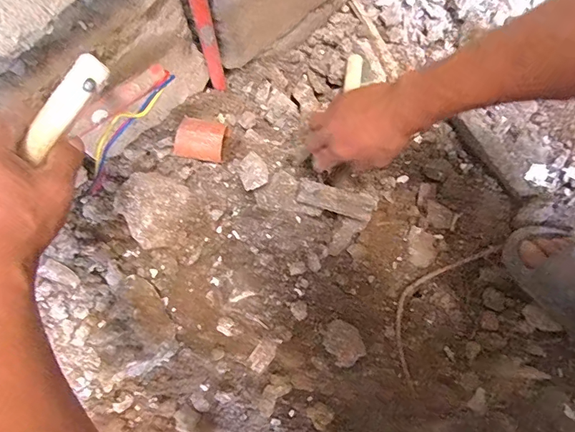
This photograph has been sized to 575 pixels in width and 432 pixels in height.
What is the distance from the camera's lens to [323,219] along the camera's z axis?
2.011 ft

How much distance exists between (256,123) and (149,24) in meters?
0.241

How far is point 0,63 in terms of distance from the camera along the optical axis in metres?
0.364

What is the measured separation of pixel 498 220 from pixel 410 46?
33.8cm

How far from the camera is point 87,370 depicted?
579mm

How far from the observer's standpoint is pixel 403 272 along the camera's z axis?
655mm

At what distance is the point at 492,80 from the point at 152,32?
35.5 centimetres

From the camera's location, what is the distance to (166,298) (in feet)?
1.992

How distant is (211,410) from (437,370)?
0.324 m

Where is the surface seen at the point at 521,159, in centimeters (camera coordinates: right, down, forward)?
(36.0, -8.8, 65.2)

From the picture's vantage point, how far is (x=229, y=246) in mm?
601

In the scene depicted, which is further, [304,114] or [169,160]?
[304,114]

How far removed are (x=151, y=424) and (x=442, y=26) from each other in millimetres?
797

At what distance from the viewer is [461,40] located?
0.750 metres

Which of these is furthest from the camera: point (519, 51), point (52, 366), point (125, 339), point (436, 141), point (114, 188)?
point (436, 141)

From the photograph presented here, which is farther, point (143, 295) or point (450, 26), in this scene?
point (450, 26)

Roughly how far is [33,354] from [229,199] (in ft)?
1.282

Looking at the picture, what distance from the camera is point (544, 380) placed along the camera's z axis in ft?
1.972

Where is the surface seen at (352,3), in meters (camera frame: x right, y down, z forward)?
(0.117, -0.380, 0.754)

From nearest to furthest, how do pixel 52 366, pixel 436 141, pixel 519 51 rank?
1. pixel 52 366
2. pixel 519 51
3. pixel 436 141

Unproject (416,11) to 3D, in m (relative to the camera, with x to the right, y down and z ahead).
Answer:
(0.232, -0.367, 0.759)

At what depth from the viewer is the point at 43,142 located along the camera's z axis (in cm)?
34.5

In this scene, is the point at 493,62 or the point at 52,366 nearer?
the point at 52,366
